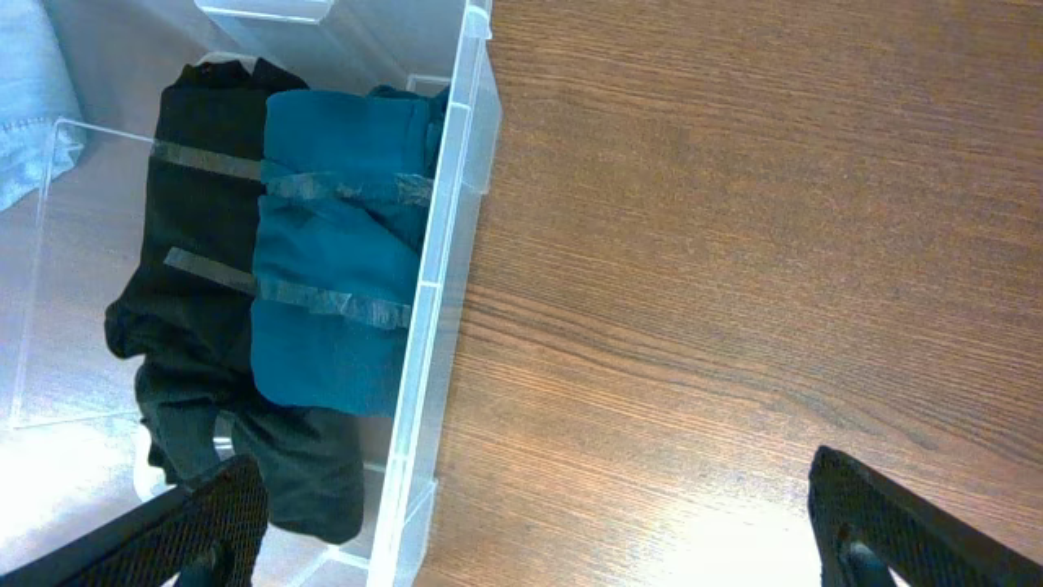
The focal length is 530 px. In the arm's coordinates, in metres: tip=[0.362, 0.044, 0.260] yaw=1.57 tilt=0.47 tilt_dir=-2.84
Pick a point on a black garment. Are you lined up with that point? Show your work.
Black garment: at (180, 317)
Going straight down, the gripper lands at: (578, 351)
Offset right in the picture ≈ -0.247 m
Offset up in the picture ≈ 0.023 m
Picture right, in the arm's axes = (cos(yaw), sin(yaw)) = (cos(1.57), sin(1.57)) = (0.001, 1.000)
Picture up, in the arm's axes = (-sin(yaw), cos(yaw)) = (-1.000, 0.001)
Move = offset right × picture right + offset up × picture up = -0.247 × (0.001, 1.000) + 0.023 × (-1.000, 0.001) = (-0.023, -0.247) m
Goal = tip + move = (0.362, 0.044) + (-0.023, -0.247) = (0.339, -0.203) m
Distance to move = √((-0.023)² + (-0.247)²) = 0.248 m
Lined up (within 0.02 m)? 0.248 ≥ 0.02, so no
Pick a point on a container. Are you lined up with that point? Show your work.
Container: at (352, 43)
Going straight down, the gripper lands at: (578, 351)
Offset right in the picture ≈ -0.133 m
Offset up in the picture ≈ 0.189 m
Picture right, in the arm's axes = (cos(yaw), sin(yaw)) = (cos(1.57), sin(1.57)) = (0.001, 1.000)
Picture up, in the arm's axes = (-sin(yaw), cos(yaw)) = (-1.000, 0.001)
Move = offset right × picture right + offset up × picture up = -0.133 × (0.001, 1.000) + 0.189 × (-1.000, 0.001) = (-0.189, -0.133) m
Goal = tip + move = (0.362, 0.044) + (-0.189, -0.133) = (0.173, -0.089) m
Distance to move = √((-0.189)² + (-0.133)²) = 0.231 m
Lined up (within 0.02 m)? 0.231 ≥ 0.02, so no
